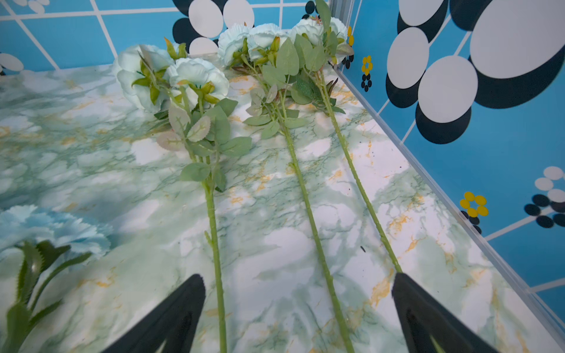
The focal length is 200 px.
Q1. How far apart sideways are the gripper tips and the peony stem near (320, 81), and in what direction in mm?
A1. right: 41

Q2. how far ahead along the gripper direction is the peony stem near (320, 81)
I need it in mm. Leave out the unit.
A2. 286

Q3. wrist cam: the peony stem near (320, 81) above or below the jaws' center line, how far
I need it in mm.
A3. up: 68

